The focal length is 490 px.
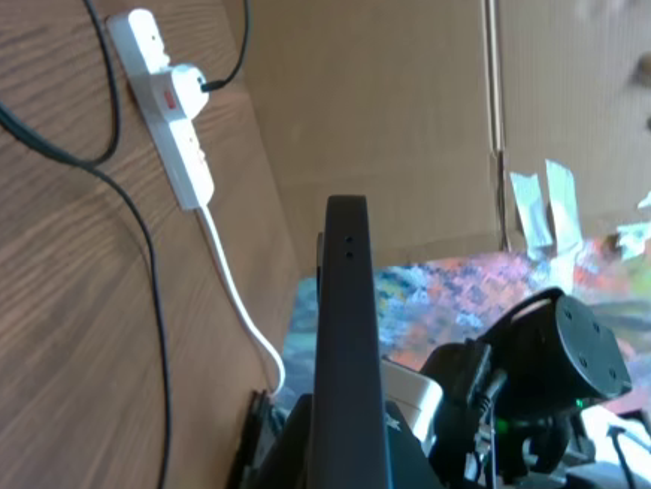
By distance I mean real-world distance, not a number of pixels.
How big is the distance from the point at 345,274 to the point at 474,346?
21.0cm

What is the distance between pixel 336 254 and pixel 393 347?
1.10 meters

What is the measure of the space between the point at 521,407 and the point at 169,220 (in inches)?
15.85

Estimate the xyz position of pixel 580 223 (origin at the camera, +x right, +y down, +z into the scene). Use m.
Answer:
(0.531, -0.044, 0.977)

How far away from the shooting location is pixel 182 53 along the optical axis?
0.63m

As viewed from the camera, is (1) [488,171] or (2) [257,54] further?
(1) [488,171]

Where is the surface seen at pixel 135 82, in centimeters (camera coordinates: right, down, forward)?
(-18.8, -16.0, 49.3)

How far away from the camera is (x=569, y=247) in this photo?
1.00 m

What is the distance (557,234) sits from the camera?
39.02 inches

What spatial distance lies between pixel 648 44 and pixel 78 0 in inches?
34.32

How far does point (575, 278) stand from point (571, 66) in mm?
461

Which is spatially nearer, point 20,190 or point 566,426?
point 566,426

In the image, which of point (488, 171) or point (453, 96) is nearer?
point (453, 96)

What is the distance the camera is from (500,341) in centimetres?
26.9

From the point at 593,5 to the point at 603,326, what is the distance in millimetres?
745

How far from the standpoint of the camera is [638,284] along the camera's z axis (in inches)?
40.91

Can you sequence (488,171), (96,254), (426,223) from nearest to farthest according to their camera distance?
1. (96,254)
2. (488,171)
3. (426,223)

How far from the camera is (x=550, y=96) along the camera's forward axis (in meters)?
0.86

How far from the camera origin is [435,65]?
2.796ft

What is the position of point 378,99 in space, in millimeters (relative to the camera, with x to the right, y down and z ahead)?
(98, -265, 887)

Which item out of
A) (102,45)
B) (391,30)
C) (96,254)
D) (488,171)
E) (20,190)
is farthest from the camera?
(488,171)

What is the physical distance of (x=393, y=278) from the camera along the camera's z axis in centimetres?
106.9

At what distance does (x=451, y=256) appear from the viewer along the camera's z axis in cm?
103.2
